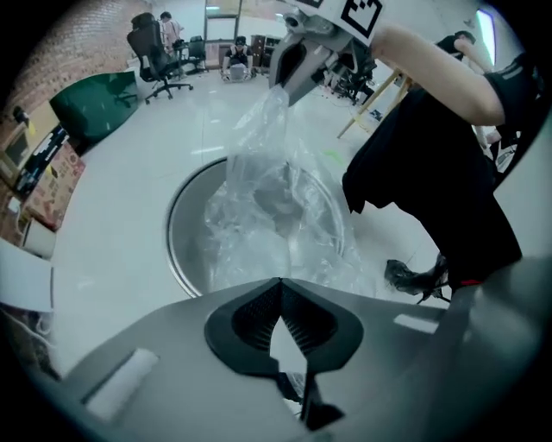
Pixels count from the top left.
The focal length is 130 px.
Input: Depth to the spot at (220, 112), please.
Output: around 817 mm
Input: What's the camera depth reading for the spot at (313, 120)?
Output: around 900 mm
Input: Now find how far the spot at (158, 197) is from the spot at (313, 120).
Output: around 1172 mm
